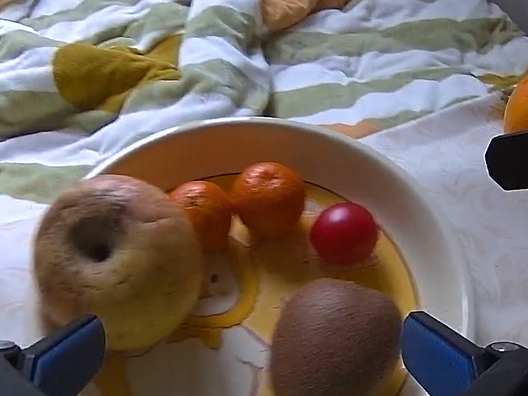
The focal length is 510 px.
Question: If you cut the photo vertically between the red cherry tomato at (342, 232) and the brownish apple at (116, 257), would the brownish apple at (116, 257) be on the left-hand piece?
a) yes b) no
Answer: a

Question: To tow the plate at (445, 246) further from the centre of the photo, which side of it should the rope be tied to, right or left?
a) left b) right
Answer: b

Question: Someone faces the lens and wants the red cherry tomato at (342, 232). Starting from the brownish apple at (116, 257), which way should they reach, their left or right?
a) left b) right
Answer: a

Question: If this photo were mirrored side-to-side, on which side of centre would the plate at (445, 246) be: left or right?
a) right b) left
Answer: b

